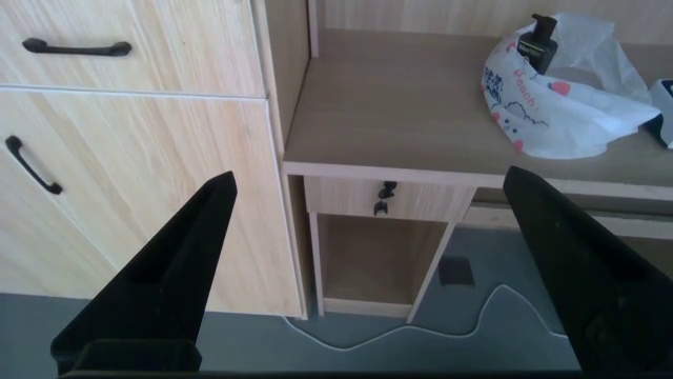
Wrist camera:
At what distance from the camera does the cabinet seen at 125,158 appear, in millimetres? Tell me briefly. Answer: Along the camera's viewing axis, the cabinet seen at 125,158 is 527 millimetres out.
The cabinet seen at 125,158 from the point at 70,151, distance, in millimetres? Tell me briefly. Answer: Going straight from the cabinet seen at 125,158 to the point at 70,151 covers 81 millimetres.
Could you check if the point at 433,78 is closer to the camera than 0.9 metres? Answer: yes
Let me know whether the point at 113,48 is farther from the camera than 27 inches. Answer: no
